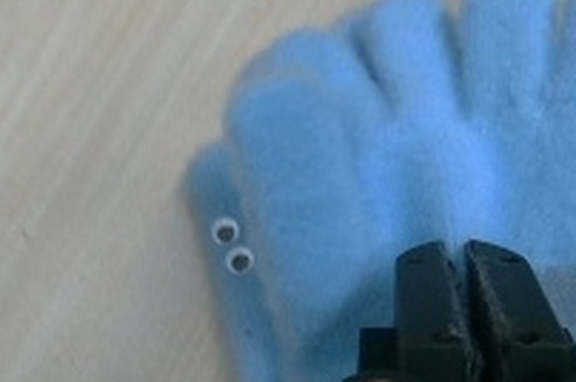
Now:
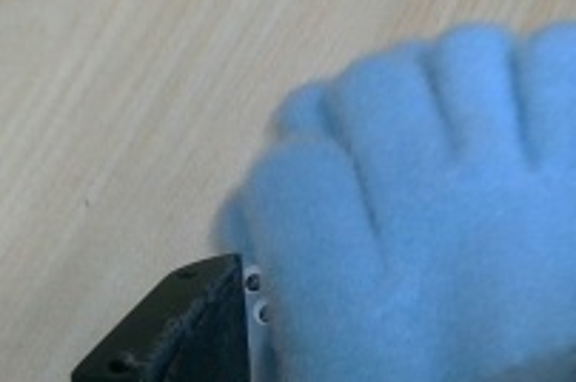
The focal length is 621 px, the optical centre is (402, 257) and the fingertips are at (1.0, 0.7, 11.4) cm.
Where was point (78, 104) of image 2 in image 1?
[14, 132]
